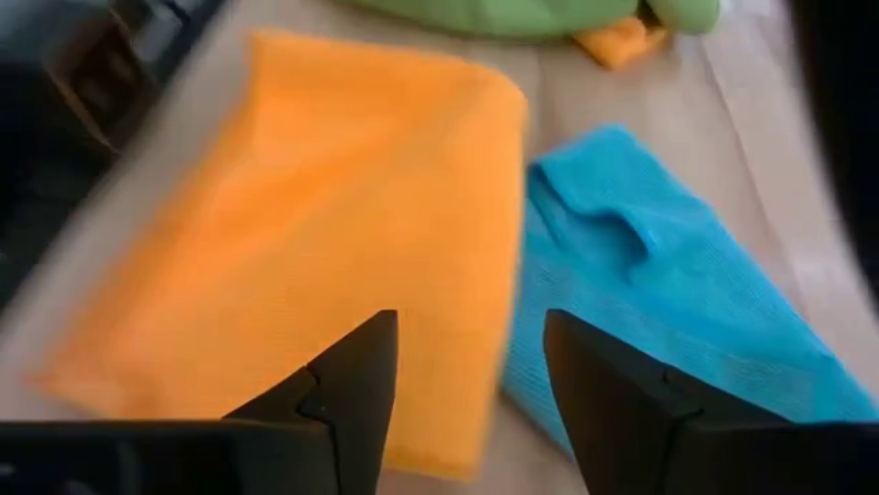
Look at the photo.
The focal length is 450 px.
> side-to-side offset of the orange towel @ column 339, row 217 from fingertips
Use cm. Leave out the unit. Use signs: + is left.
5.0
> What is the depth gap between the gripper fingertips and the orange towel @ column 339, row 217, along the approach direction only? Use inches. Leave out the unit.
3.0
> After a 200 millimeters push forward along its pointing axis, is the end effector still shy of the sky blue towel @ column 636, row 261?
Nope
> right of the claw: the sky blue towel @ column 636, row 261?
Yep
